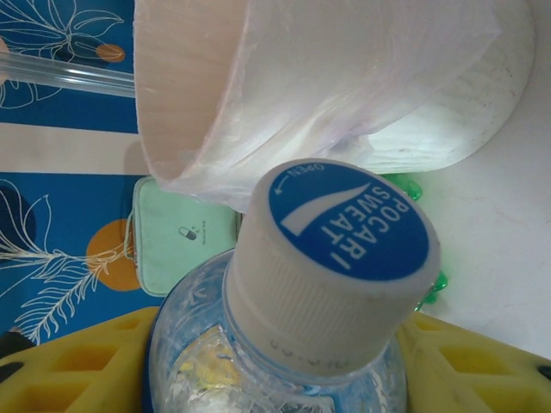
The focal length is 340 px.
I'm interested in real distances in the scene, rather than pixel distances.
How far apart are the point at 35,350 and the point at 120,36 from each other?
79.5 cm

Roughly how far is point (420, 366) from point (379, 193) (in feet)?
0.120

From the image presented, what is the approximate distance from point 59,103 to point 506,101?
0.839 metres

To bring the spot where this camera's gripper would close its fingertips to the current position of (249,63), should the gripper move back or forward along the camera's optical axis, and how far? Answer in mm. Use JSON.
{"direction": "forward", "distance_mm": 55}

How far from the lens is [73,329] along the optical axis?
0.668m

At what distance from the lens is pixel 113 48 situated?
0.738 m

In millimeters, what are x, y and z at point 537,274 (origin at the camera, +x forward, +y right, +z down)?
(306, 241, 62)

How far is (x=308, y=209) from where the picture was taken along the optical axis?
60 millimetres

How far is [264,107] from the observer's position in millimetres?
167

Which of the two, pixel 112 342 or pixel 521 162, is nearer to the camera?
pixel 112 342

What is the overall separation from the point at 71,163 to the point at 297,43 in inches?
29.38

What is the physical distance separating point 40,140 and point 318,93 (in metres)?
0.761

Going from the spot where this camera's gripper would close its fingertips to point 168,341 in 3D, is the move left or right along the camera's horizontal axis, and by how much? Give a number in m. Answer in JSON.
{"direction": "left", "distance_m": 0.025}

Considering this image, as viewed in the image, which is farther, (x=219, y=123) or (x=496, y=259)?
(x=496, y=259)

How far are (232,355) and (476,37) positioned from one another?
0.184 meters

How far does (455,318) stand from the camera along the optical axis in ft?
1.215

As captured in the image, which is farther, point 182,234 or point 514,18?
point 182,234

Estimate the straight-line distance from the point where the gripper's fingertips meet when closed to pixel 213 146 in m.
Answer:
0.113

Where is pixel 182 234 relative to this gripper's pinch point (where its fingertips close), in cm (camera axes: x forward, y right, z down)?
(62.2, -19.5, 2.5)

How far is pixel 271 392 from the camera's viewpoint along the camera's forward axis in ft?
0.214

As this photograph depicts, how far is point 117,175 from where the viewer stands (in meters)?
0.784

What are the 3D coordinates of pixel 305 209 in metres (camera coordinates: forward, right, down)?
(0.060, 0.006, 0.001)

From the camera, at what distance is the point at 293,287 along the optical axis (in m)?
0.054

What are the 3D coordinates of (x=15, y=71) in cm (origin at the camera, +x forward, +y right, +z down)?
(70.7, -54.6, -28.5)

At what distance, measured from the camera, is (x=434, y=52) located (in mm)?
167

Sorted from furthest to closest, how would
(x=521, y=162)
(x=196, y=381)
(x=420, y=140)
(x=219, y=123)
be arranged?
(x=521, y=162) > (x=420, y=140) > (x=219, y=123) > (x=196, y=381)

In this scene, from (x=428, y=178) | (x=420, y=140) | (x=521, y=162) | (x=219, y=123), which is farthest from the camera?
(x=428, y=178)
